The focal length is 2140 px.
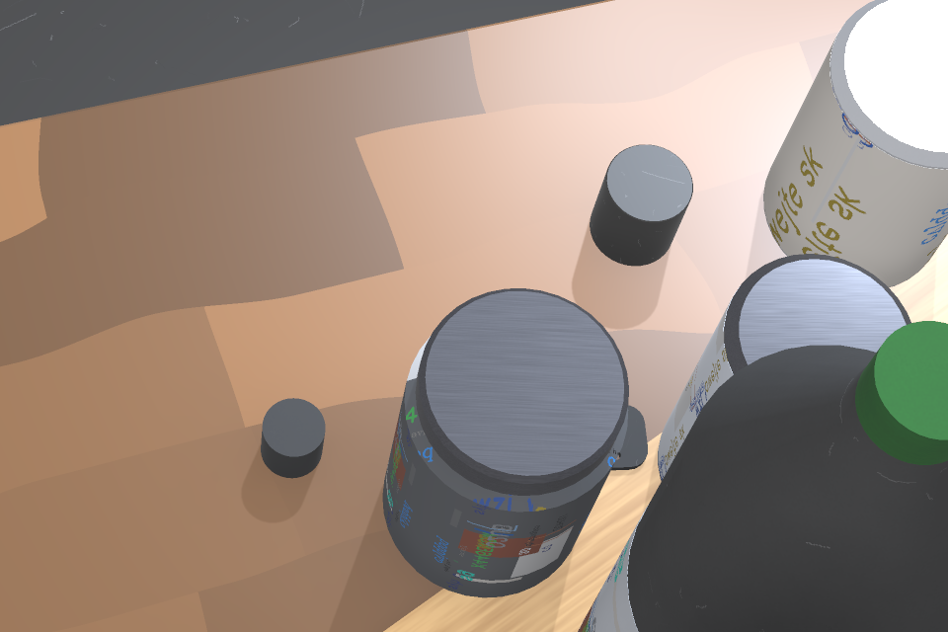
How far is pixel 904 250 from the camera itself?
0.821 metres

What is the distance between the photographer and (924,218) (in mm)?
797

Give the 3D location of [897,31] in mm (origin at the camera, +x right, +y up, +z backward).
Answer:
(154, 104, -778)

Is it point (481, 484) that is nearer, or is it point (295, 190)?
point (481, 484)

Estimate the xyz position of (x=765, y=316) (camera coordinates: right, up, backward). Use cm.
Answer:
(9.7, 0.0, -70.9)

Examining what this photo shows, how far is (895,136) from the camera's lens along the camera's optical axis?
759 mm

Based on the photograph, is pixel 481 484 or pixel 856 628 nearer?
pixel 856 628

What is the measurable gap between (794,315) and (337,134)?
23.3 centimetres

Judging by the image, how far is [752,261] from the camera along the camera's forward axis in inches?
33.84

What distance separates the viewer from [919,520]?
0.518 m

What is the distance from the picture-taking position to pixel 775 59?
2.958 feet

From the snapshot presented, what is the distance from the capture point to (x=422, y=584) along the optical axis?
2.579 ft

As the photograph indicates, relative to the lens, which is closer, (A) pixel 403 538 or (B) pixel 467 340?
(B) pixel 467 340

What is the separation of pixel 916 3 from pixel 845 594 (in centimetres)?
32.0

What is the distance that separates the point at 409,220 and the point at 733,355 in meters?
0.189

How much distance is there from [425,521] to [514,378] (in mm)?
73

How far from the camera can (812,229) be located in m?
0.827
